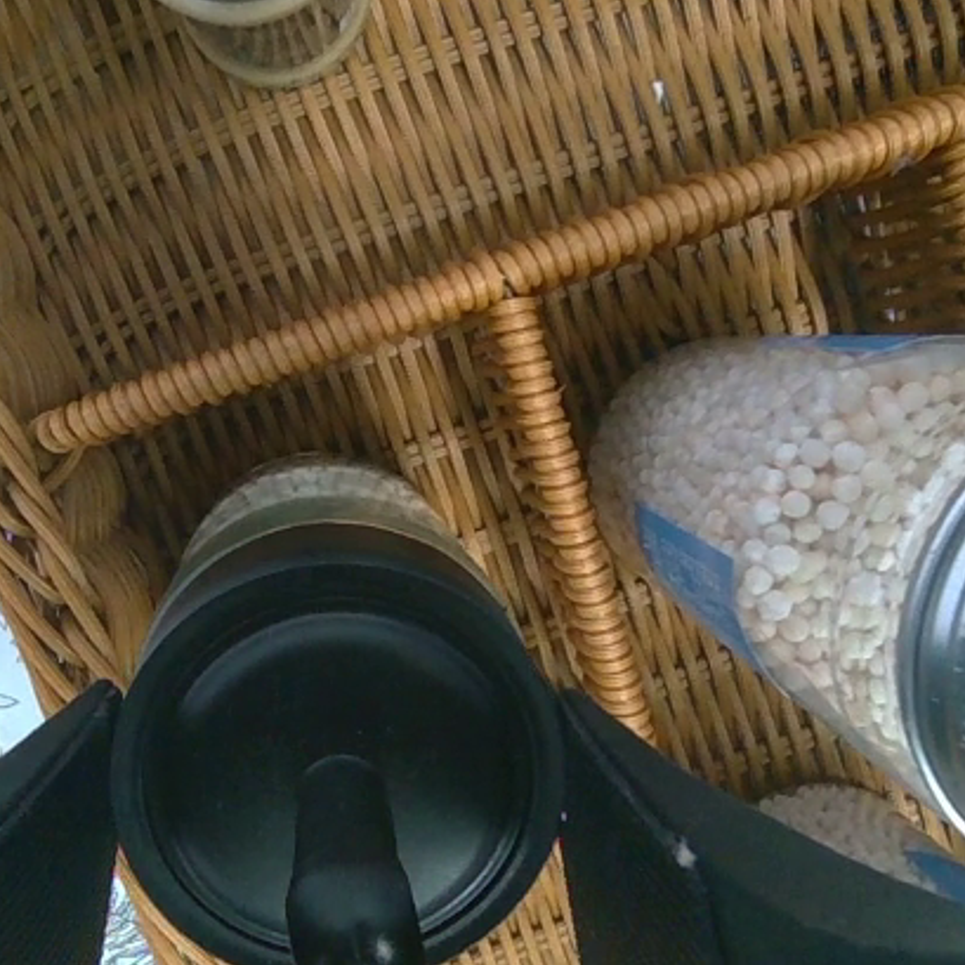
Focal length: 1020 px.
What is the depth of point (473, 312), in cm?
17.9
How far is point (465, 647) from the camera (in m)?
0.13
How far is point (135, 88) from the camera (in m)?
0.22
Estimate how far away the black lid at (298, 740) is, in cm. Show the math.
Real span: about 5.8 cm
Endpoints: (140, 669), (545, 851)
Span in pixels = sqrt((545 - 140)^2 + (851 - 669)^2) = 444 px
Distance = focal length * real span / span in pixels = 1020 * 5.8 / 444 = 13.3 cm
